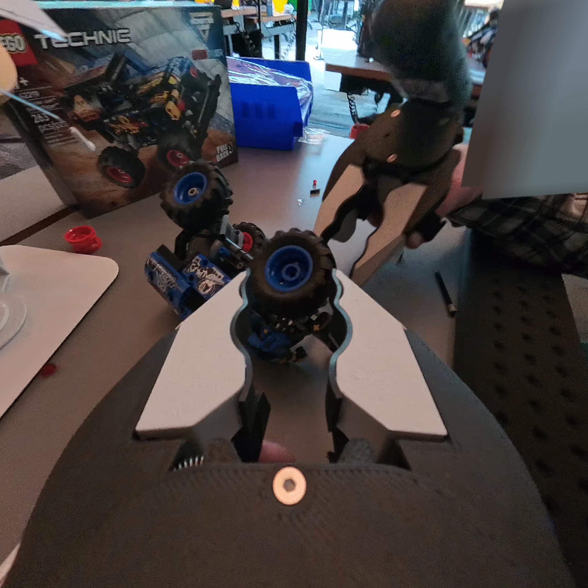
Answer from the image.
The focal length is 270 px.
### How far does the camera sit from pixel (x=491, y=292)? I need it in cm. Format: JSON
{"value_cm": 27.1}

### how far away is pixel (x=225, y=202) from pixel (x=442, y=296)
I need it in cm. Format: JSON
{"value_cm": 24.1}

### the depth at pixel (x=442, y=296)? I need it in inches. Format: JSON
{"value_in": 11.4}

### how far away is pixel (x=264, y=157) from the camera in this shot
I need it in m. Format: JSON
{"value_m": 0.505}

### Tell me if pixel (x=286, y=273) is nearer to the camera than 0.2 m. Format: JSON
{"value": true}

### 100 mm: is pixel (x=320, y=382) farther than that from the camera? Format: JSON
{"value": true}

